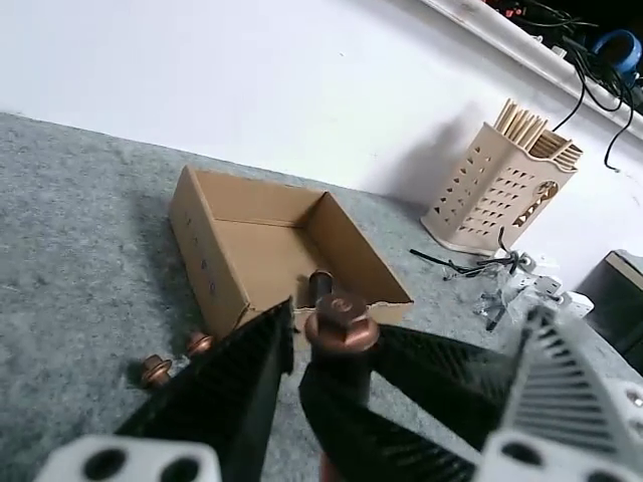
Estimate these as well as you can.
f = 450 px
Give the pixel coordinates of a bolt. (341, 326)
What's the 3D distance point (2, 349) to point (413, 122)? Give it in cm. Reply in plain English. The segment joining point (2, 349) and point (413, 122) has a length of 52.1 cm.
